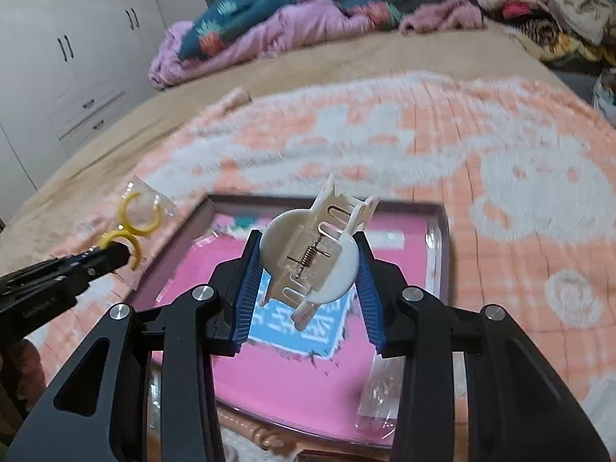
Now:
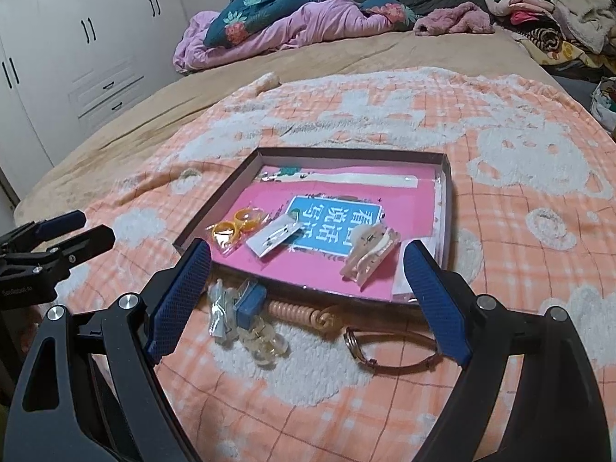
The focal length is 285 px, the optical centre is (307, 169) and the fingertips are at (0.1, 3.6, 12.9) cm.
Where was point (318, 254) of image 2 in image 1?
[269, 350]
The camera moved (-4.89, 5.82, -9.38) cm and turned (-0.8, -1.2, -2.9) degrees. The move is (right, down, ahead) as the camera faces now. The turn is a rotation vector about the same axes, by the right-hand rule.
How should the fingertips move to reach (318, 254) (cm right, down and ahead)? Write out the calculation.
Same point in image 1: (269, 350)
Lens distortion: too large to triangulate
Depth ≈ 31.0 cm
Right of the camera ≈ 1.2 cm
Down from the camera ≈ 9.6 cm
Offset = (right, down, depth) - fingertips = (1.2, 9.6, 31.0) - (0.1, 3.6, 12.9) = (1.1, 6.0, 18.1) cm
Would the fingertips close on that exact spot? no
